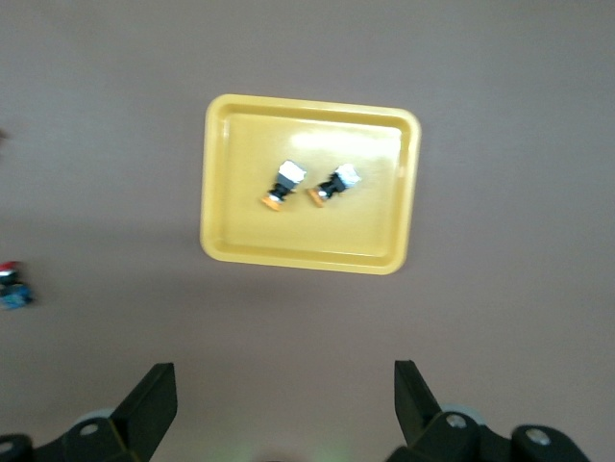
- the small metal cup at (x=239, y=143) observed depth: small metal cup not visible
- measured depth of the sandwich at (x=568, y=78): not in view
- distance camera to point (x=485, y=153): 23.8 inches
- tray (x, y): (x=307, y=242)
